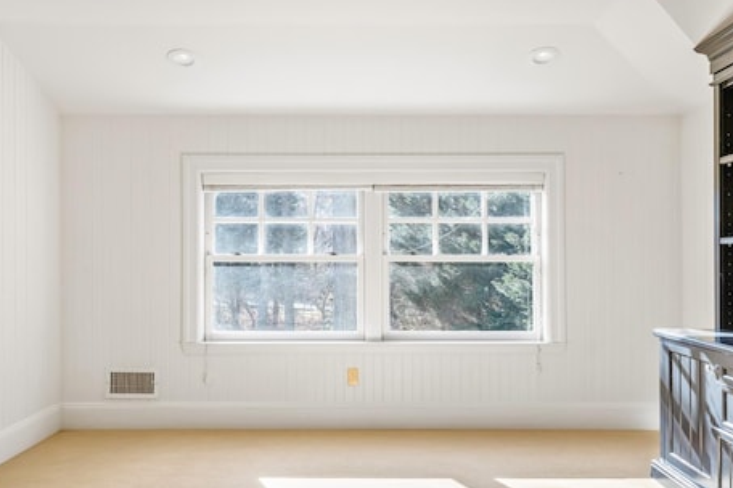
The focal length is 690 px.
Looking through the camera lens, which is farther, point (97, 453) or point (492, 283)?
point (492, 283)

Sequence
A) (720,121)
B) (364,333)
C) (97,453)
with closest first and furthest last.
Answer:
(720,121) → (97,453) → (364,333)

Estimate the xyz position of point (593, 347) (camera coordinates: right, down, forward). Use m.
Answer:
(1.57, 0.72, 4.73)

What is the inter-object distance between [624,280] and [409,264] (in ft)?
4.90

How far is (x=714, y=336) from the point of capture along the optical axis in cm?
319

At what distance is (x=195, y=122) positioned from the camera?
4841mm

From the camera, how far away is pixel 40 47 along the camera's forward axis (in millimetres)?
4170

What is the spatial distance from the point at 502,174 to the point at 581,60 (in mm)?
939

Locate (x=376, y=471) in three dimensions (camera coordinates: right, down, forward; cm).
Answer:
(6, 125, 374)

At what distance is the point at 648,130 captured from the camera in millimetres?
4770

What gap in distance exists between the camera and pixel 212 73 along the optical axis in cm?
435

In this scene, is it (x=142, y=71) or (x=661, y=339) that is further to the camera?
(x=142, y=71)

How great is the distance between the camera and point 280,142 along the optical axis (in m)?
4.83

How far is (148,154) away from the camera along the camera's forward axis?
4.83 m

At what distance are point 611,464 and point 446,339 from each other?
56.7 inches

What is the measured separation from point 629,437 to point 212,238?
3.14 metres

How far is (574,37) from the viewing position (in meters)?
4.04

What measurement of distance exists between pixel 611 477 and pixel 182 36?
3.44 meters

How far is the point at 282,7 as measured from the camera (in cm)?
368

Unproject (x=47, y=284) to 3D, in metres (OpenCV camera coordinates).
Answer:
(-2.11, 0.27, 4.58)

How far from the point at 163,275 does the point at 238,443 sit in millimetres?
1292

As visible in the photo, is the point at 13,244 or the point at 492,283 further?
the point at 492,283

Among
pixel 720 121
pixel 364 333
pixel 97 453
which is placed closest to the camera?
pixel 720 121
